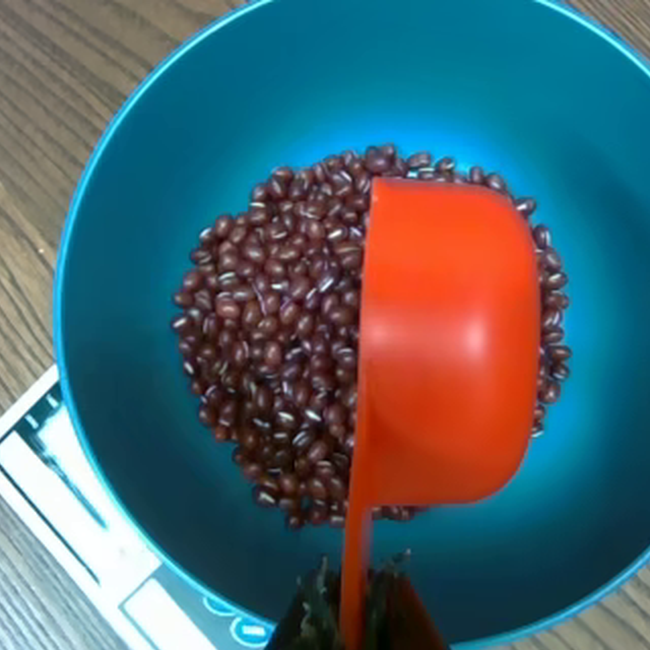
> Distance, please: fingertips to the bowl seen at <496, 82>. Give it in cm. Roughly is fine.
15cm.
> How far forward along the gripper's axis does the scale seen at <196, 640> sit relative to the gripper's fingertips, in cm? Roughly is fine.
9cm.
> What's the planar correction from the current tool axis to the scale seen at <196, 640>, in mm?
Left 62mm / down 111mm.
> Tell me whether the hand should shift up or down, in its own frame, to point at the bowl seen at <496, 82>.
Up.
